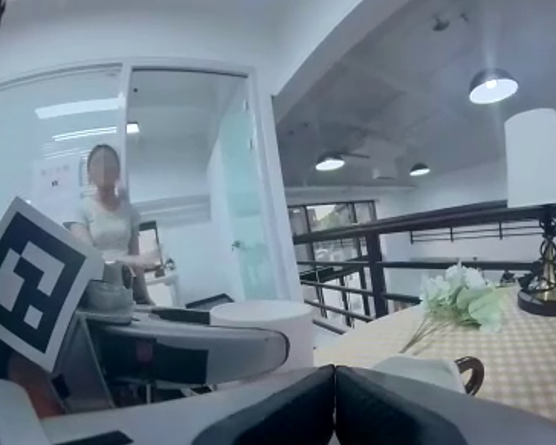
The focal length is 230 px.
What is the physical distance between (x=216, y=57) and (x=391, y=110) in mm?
3260

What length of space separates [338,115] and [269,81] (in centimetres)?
248.6

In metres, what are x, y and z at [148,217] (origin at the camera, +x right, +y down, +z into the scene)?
(-2.157, -0.114, 3.826)

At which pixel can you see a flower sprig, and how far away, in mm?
(465, 300), 281 mm

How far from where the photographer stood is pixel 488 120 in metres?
3.15

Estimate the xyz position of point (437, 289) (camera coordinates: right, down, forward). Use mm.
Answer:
(291, 121, 345)

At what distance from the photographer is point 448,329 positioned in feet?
0.98

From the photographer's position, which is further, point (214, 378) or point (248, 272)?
point (248, 272)

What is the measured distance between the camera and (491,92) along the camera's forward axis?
1.47m

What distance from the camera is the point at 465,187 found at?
4001mm

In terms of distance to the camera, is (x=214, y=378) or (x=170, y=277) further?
(x=170, y=277)

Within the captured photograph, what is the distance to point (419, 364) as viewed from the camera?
0.15 metres

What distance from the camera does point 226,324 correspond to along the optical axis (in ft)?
0.49

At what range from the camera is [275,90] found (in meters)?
1.77

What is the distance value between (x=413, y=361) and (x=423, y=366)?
0.43 inches

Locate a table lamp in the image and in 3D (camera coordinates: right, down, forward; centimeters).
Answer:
[546, 199], at (42.0, -5.8, 21.7)

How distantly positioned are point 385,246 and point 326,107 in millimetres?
3977

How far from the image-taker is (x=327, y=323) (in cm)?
170.8

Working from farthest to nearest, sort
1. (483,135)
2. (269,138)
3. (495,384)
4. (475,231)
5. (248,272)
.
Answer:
1. (475,231)
2. (483,135)
3. (248,272)
4. (269,138)
5. (495,384)
